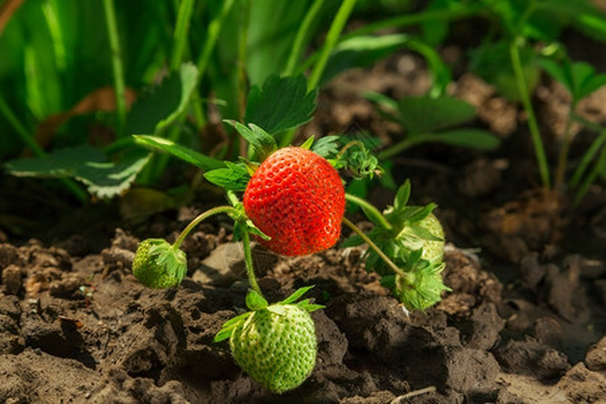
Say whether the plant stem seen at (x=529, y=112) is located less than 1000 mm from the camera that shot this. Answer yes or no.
yes
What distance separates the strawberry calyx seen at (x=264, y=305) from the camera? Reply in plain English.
Along the camera's viewing axis, the strawberry calyx seen at (x=264, y=305) is 349 mm out.
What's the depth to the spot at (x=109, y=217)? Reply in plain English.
The spot at (x=109, y=217) has a depth from the camera of 468 mm.
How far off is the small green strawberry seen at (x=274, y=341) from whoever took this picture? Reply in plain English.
Measured from the camera, the small green strawberry seen at (x=274, y=341) is 341 mm away.
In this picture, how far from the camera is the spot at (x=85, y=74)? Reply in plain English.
The estimated depth of the spot at (x=85, y=74) from the camera is 526 mm.
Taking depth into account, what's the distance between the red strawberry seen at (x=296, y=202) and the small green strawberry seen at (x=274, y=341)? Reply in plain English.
The distance from the red strawberry seen at (x=296, y=202) to the small green strawberry seen at (x=274, y=341) is 41 mm.
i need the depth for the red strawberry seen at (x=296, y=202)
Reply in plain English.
Measured from the camera, the red strawberry seen at (x=296, y=202) is 359 mm away.
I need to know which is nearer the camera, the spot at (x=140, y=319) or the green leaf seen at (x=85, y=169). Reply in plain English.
Depth-wise, of the spot at (x=140, y=319) and the green leaf seen at (x=85, y=169), the nearer is the spot at (x=140, y=319).
